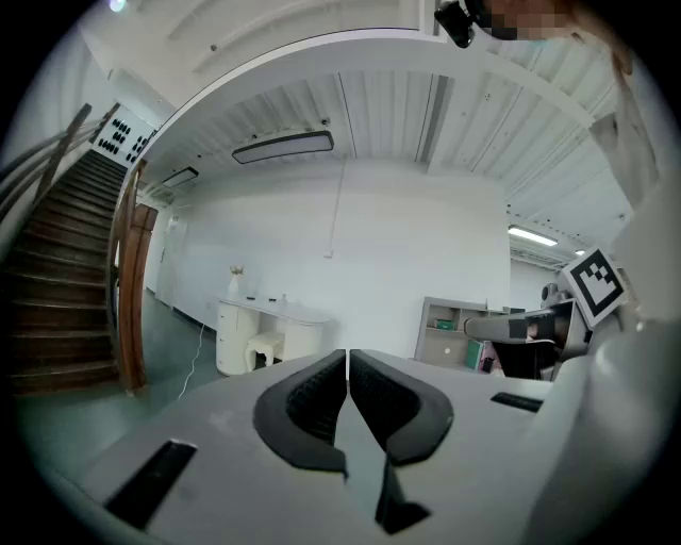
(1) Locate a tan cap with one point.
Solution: I don't see the tan cap anywhere in the frame.
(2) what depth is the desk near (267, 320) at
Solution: Somewhere near 5.2 feet.
